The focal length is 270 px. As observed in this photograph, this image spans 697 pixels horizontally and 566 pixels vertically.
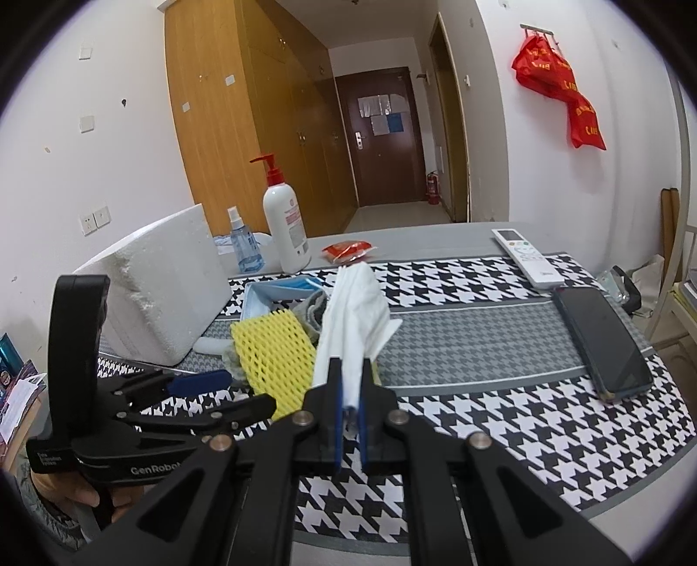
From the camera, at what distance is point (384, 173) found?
11.466ft

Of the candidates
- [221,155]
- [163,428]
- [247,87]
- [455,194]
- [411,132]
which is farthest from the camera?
[411,132]

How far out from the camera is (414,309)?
0.956ft

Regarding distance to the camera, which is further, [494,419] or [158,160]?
[158,160]

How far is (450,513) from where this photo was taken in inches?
1.56

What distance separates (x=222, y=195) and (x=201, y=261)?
138.0cm

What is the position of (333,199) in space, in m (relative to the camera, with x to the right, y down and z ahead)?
(-0.160, -0.984, 2.594)

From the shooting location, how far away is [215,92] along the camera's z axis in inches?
41.78

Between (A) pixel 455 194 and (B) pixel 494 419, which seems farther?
(A) pixel 455 194

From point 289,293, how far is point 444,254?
0.797 ft

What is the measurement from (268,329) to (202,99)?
1678mm

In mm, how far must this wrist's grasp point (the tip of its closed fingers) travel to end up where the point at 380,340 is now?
37

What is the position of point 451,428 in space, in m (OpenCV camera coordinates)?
(0.074, 0.094, 0.164)

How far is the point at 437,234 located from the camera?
1.536 feet

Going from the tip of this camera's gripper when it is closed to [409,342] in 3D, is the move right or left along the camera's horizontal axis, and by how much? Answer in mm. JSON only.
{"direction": "right", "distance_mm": 57}

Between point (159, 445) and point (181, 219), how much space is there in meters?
0.293

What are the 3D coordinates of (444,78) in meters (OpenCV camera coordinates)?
(0.912, -2.085, 1.794)

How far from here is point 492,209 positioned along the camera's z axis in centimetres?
136.8

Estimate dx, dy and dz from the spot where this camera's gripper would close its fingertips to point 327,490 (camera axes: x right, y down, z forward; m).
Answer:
(-0.015, 0.091, 0.012)

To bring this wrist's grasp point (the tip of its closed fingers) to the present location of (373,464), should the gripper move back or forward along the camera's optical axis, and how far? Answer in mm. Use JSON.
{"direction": "back", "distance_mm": 65}

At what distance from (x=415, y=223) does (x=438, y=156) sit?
3.417 ft

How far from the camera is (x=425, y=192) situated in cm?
353.5

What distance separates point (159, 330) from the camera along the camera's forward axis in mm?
249

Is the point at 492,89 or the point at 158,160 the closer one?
the point at 492,89

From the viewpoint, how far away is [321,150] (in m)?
2.294

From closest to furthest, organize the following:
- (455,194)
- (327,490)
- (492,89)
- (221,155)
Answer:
(327,490)
(492,89)
(221,155)
(455,194)

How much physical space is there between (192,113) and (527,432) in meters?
1.919
